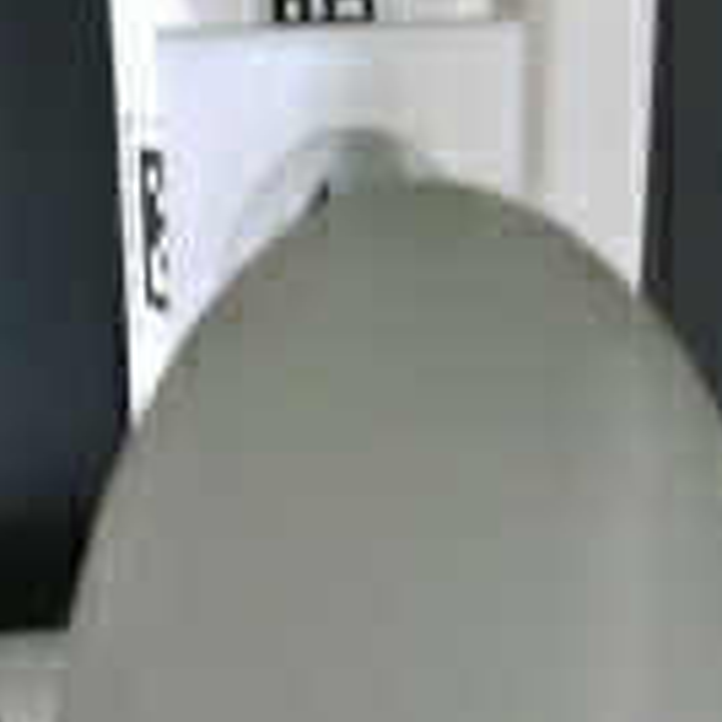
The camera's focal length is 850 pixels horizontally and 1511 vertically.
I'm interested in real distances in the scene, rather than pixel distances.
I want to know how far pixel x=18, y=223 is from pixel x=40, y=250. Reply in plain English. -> The straight-line distance between pixel x=18, y=223 and pixel x=40, y=250 is 0.2 inches.
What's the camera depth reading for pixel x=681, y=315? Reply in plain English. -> The distance between the lens and pixel x=681, y=315 is 8.3 inches.
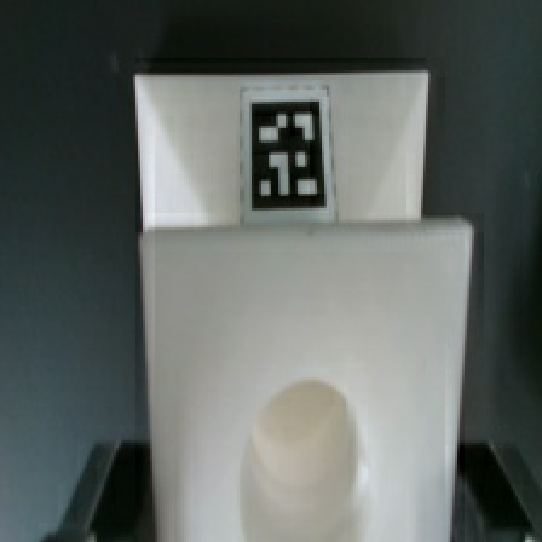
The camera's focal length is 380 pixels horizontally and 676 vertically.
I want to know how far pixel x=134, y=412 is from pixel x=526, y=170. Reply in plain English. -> The straight-line distance between pixel x=134, y=412 and pixel x=526, y=170 is 5.7 inches.
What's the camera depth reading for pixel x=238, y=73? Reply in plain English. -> The distance between the lens and pixel x=238, y=73 is 4.8 inches.
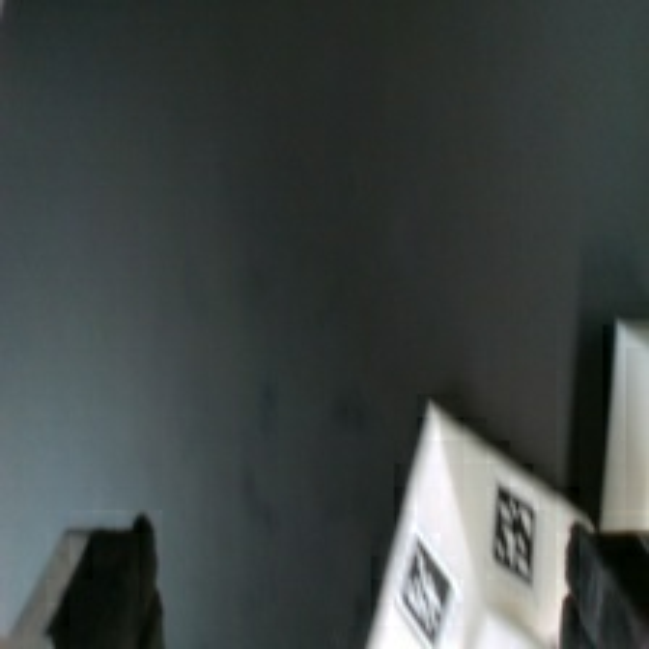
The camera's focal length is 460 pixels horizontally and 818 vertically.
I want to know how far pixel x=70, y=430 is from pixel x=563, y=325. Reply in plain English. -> The straight-line distance between pixel x=70, y=430 and pixel x=563, y=325 is 9.5 inches.
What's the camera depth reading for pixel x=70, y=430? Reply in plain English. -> The distance between the lens and pixel x=70, y=430 is 8.9 inches.
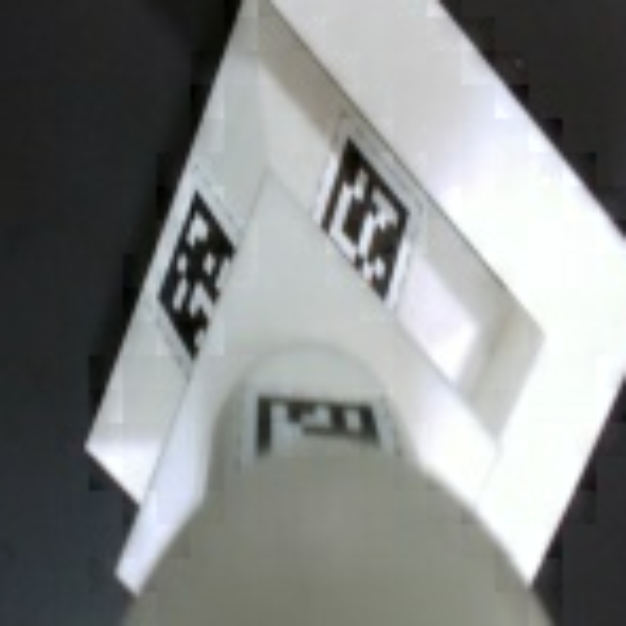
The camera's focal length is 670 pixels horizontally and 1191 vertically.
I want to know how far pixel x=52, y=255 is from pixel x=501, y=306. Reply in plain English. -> The straight-line distance between pixel x=52, y=255 and pixel x=501, y=306 is 5.0 inches.
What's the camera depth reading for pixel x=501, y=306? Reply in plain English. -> The distance between the lens and pixel x=501, y=306 is 7.4 inches.
